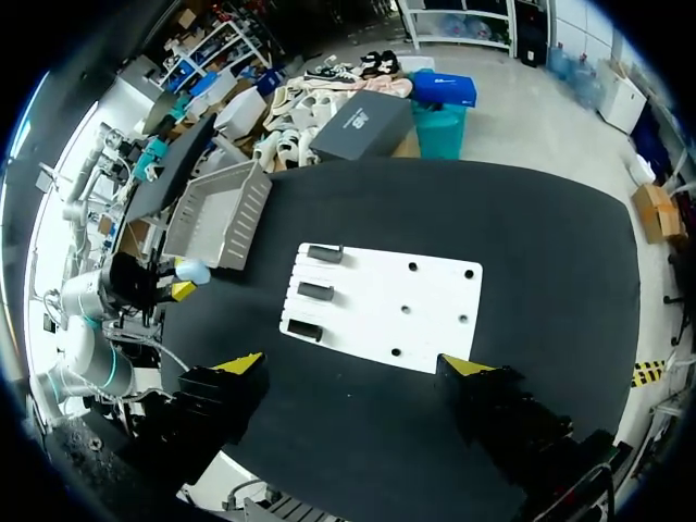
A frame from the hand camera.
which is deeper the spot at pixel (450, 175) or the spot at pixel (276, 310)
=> The spot at pixel (276, 310) is further.
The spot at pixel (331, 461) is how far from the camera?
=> Roughly 28.8 cm.
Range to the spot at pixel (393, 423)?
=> It's roughly 27.8 cm from the lens.
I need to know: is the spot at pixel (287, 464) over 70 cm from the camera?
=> No
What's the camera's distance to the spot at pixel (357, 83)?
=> 77.2 cm or so.
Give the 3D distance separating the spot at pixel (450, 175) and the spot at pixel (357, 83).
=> Just about 82.8 cm.
